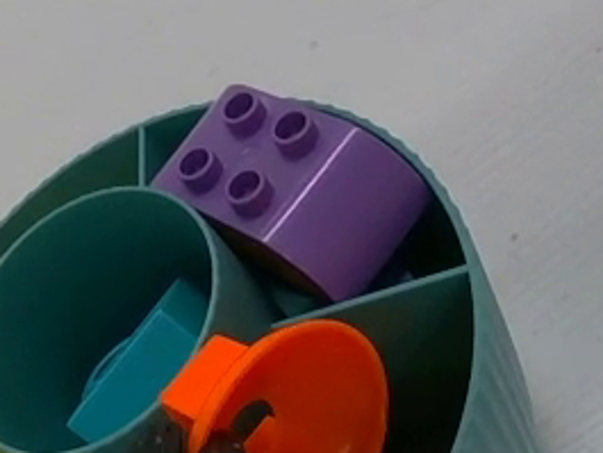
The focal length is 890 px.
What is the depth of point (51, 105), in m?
0.421
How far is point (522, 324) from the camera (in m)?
0.263
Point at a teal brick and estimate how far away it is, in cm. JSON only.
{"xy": [144, 379], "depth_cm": 17.5}
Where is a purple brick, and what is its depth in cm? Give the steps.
Pixel: (290, 196)
Edges: (252, 247), (343, 116)
Size in pixels = √((343 - 252)² + (247 - 116)²) = 160 px
True size ≈ 3.4 cm
Depth = focal length × true size / size in pixels = 890 × 3.4 / 160 = 18.9 cm
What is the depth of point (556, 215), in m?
0.273
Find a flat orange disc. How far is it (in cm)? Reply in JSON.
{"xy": [296, 417], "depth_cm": 15.7}
